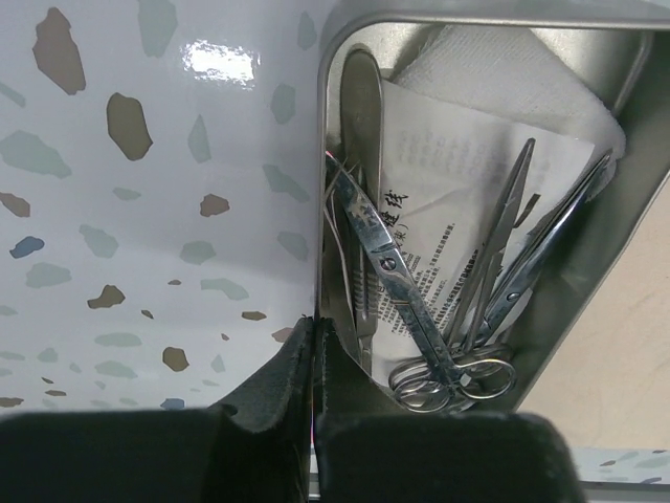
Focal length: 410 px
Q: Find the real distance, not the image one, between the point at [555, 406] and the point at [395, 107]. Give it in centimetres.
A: I get 19.4 centimetres.
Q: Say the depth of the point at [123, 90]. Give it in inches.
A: The camera is 4.4 inches from the point at [123, 90].
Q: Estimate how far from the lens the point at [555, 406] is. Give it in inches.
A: Somewhere near 8.8 inches.
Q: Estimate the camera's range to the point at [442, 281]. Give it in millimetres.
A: 157 millimetres or so.
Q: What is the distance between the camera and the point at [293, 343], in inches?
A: The depth is 4.5 inches.
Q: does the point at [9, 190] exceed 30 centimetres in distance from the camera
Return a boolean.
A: false
